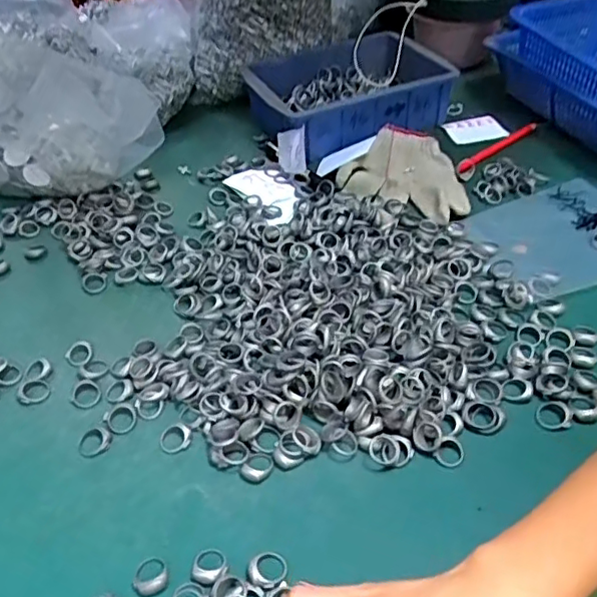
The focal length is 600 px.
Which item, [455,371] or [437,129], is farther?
[437,129]

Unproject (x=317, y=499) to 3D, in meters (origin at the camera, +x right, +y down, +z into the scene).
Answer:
(0.013, 0.140, 0.416)

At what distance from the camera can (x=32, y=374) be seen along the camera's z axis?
20.12 inches

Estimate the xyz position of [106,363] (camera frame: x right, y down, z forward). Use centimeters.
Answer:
(-16.6, 5.6, 51.8)

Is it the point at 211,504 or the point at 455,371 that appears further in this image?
the point at 455,371

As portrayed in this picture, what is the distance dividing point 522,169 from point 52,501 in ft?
1.93

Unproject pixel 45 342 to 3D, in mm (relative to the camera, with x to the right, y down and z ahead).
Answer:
(-228, 39, 539)

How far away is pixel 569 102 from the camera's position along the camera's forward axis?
0.72 meters

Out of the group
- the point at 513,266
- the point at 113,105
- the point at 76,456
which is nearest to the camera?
the point at 76,456

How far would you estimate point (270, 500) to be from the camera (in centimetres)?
41.4

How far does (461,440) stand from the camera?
1.426 ft

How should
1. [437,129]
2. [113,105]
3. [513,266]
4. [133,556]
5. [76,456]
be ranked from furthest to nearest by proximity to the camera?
[437,129] > [113,105] > [513,266] > [76,456] > [133,556]

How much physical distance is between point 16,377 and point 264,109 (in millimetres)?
463

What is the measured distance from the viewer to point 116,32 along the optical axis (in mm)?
848

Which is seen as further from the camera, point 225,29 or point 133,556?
point 225,29

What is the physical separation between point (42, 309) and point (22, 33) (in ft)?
1.50

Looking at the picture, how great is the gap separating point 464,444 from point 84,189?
513 mm

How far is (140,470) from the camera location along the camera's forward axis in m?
0.44

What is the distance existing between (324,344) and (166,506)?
0.17 meters

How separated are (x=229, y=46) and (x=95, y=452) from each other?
0.66 m

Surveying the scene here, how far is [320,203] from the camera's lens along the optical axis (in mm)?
671

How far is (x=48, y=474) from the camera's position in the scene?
442mm

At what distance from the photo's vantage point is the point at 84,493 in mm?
431
